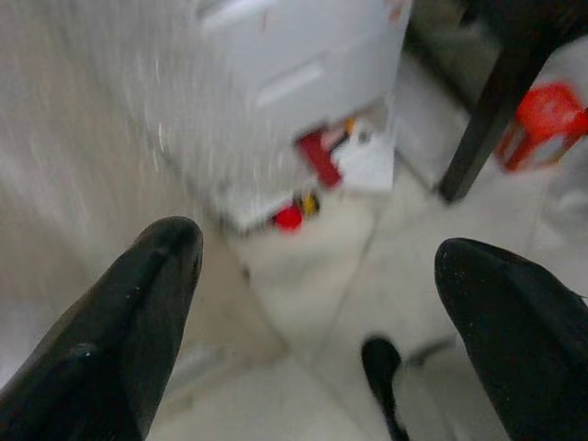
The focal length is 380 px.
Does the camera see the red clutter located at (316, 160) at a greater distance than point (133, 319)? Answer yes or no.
yes
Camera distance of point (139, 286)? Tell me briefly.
Somewhere near 6.6 centimeters.
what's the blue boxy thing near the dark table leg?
the boxy thing near the dark leg is red, not blue.
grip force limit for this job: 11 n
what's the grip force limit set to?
11 n
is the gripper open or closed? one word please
open
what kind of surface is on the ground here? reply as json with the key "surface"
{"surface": "pale tiled floor"}
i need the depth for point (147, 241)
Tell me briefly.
Depth: 8.0 centimeters.
